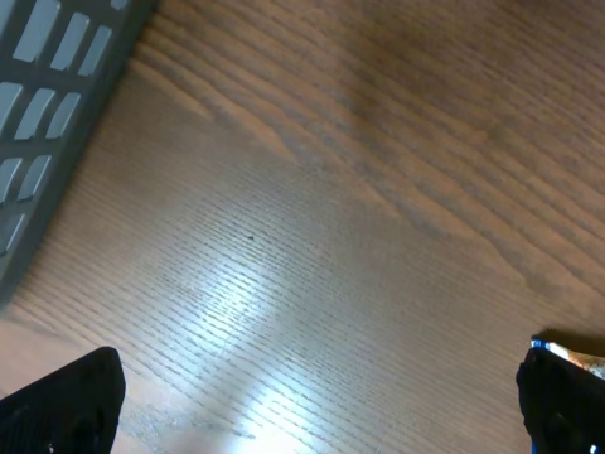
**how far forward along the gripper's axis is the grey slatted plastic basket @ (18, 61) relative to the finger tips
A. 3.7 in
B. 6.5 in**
A

